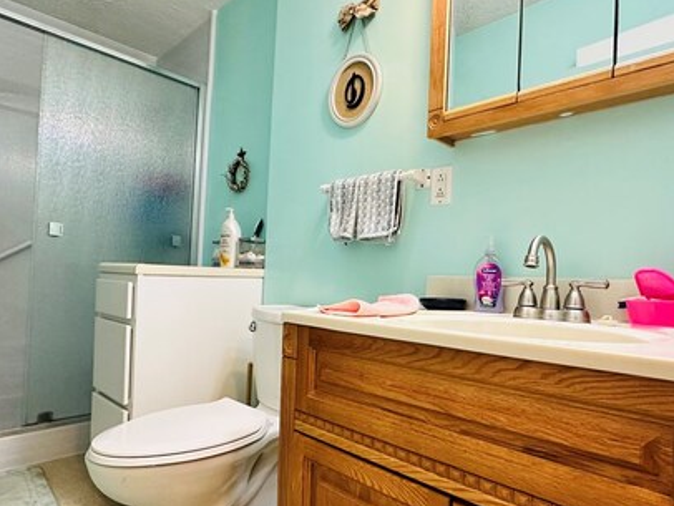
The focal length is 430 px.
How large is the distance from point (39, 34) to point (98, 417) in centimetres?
175

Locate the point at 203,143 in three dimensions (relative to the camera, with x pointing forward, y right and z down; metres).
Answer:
(2.57, -0.76, -0.62)

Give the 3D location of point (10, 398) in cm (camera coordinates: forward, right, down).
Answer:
(218, -160, 73)

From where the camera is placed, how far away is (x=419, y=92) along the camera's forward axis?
139 centimetres

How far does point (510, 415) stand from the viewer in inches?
21.6

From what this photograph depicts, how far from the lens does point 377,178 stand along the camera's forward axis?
1.43 metres

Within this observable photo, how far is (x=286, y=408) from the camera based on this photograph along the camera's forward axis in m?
0.90

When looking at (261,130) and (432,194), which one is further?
(261,130)

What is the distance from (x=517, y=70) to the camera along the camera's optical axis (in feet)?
3.74

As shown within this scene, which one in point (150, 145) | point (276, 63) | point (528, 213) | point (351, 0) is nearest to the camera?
point (528, 213)

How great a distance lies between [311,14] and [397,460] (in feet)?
5.66

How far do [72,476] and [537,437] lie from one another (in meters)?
2.04

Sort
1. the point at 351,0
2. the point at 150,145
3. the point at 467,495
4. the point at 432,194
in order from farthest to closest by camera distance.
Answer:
the point at 150,145, the point at 351,0, the point at 432,194, the point at 467,495

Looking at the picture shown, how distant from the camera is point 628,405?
1.48 feet

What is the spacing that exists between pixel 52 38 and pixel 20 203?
2.63 feet

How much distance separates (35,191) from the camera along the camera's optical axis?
2135mm

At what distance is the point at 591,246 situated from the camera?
100 cm

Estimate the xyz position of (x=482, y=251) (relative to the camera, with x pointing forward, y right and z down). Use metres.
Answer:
(1.20, 0.41, 0.00)

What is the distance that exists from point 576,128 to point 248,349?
1.45 meters

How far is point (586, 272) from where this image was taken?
1.00 metres

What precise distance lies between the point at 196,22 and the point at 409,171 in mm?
1941

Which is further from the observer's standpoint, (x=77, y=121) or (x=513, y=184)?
(x=77, y=121)

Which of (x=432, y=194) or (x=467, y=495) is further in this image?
(x=432, y=194)
